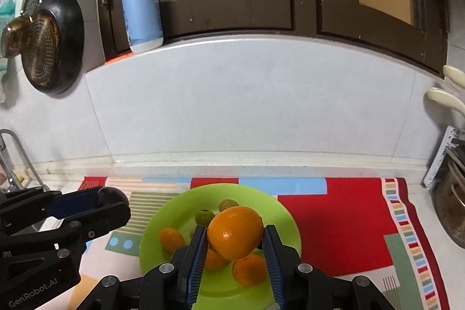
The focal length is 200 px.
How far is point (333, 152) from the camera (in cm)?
31.6
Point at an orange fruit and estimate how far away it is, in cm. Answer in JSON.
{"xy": [234, 232], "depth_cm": 10.6}
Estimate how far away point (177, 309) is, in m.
0.062
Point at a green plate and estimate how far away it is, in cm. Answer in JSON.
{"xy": [224, 301], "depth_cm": 19.0}
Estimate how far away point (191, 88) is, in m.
0.268
